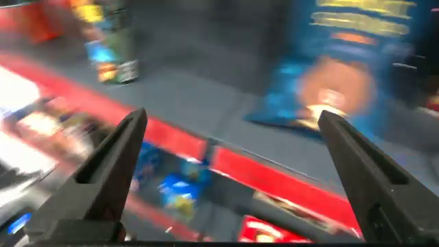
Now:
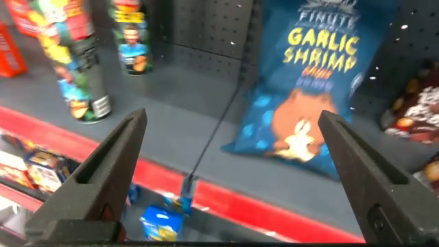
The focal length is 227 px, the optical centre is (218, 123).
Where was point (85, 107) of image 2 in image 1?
[114, 69]
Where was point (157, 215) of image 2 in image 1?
[176, 184]
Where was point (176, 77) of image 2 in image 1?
[201, 48]
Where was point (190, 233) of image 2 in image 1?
[205, 203]
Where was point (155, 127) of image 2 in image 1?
[179, 94]
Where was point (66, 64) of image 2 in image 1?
[98, 23]
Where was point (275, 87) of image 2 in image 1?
[302, 54]
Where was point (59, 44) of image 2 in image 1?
[93, 2]
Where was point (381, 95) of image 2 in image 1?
[420, 73]
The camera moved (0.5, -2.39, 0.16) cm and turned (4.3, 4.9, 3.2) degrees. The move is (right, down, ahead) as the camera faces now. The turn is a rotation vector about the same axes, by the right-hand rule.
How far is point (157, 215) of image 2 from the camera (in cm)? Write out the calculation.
Match in image 1: (176, 184)
Lens distortion: small
Corrected for the turn = (176, 184) rotated by (-4.3, -4.9, -3.2) degrees = (158, 207)
Parallax in y = 207 - 215 = -8 px, too small to triangulate
Depth: about 55.2 cm
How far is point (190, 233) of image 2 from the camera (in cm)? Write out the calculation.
Match in image 1: (205, 203)
Lens distortion: small
Corrected for the turn = (205, 203) rotated by (-4.3, -4.9, -3.2) degrees = (190, 225)
Parallax in y = 225 - 233 = -8 px, too small to triangulate
Depth: about 65.7 cm
